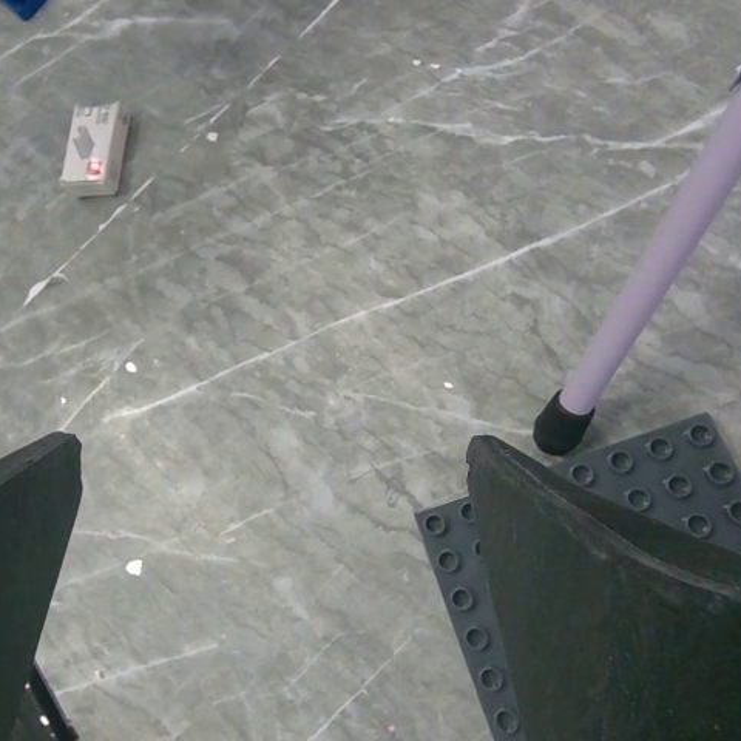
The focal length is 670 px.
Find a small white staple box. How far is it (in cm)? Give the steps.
Pixel: (98, 130)
Edges: (87, 196), (102, 105)
Apparent size = sqrt((102 - 87)^2 + (196 - 105)^2) = 92 px
Physical size: about 5.6 cm
Depth = focal length * physical size / apparent size = 670 * 5.6 / 92 = 40.8 cm
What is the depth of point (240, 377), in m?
0.349
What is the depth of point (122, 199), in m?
0.402
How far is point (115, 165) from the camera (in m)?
0.401
